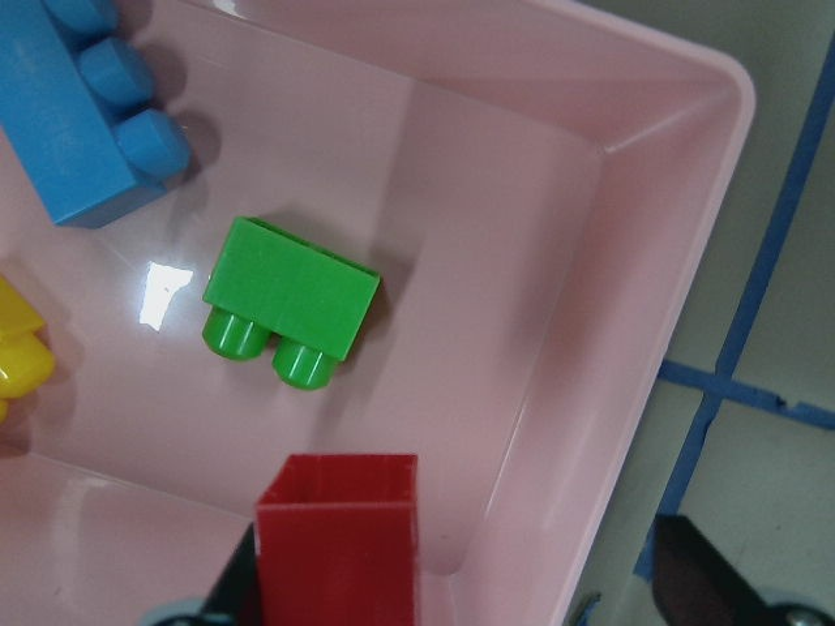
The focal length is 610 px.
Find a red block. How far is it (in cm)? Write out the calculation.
Pixel: (337, 515)
Edge pixels: (258, 540), (416, 540)
Size in the image = 416 - 258 = 158 px
True size ≈ 3.1 cm
Distance = focal length · true size / size in the image = 610 · 3.1 / 158 = 12.0 cm
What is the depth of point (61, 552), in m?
0.237
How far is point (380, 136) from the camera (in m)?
0.275
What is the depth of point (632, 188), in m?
0.243
